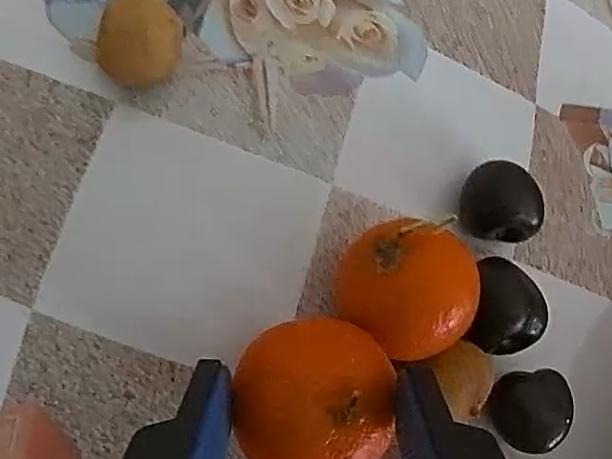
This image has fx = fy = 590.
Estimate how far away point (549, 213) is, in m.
0.191
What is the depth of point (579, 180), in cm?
19.9
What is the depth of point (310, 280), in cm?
16.0
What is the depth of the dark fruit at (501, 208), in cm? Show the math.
Physical size: about 2.4 cm
Edges: (497, 240), (507, 161)
Size in pixels = sqrt((507 - 497)^2 + (240 - 161)^2) = 80 px
Depth = focal length * physical size / size in pixels = 590 * 2.4 / 80 = 17.7 cm
